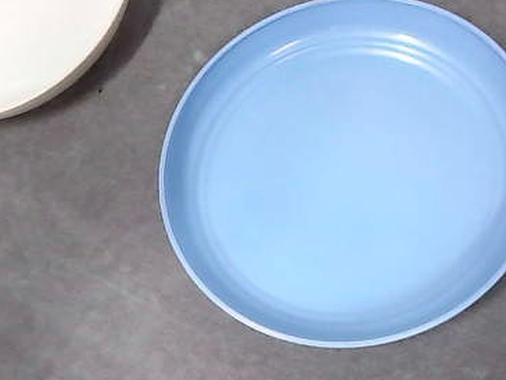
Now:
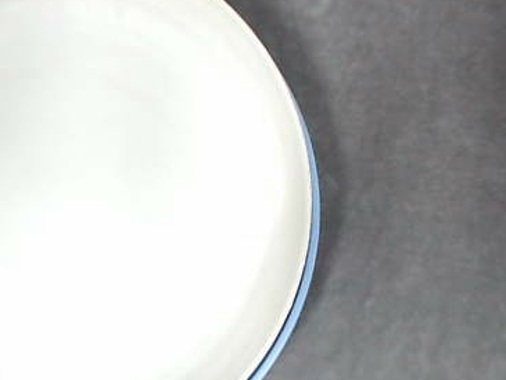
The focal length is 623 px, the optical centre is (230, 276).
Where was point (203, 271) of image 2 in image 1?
[426, 233]
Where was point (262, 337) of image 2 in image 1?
[467, 286]
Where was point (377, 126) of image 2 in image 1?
out of view
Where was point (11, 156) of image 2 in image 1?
[303, 120]
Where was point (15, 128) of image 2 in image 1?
[312, 102]
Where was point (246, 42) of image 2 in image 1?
out of view
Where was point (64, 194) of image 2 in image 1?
[333, 155]
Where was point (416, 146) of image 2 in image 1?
out of view
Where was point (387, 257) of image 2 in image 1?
out of view
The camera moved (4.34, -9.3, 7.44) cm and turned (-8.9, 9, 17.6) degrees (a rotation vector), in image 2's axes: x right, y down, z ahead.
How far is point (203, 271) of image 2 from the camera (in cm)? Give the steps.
Match in image 1: (426, 233)
Lens distortion: small
Without the rotation = (426, 233) rotated by (8.9, -9, -17.6) degrees = (292, 96)
Shift in y = 96 - 271 = -175 px
Pixels from centre = 96 - 276 = -180 px
Depth = (focal length × move down - pixels from centre × move ahead) / shift = (623 × (-9.3) - (-180) × 7.44) / (-175) = (-5793.9 - (-1339.2)) / (-175) = -4454.7 / (-175) = 25.5 cm
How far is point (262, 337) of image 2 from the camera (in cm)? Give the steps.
Match in image 1: (467, 286)
Lens distortion: small
Without the rotation = (467, 286) rotated by (8.9, -9, -17.6) degrees = (343, 136)
Shift in y = 136 - 337 = -201 px
Pixels from centre = 136 - 276 = -140 px
Depth = (focal length × move down - pixels from centre × move ahead) / shift = (623 × (-9.3) - (-140) × 7.44) / (-201) = (-5793.9 - (-1041.6)) / (-201) = -4752.3 / (-201) = 23.6 cm
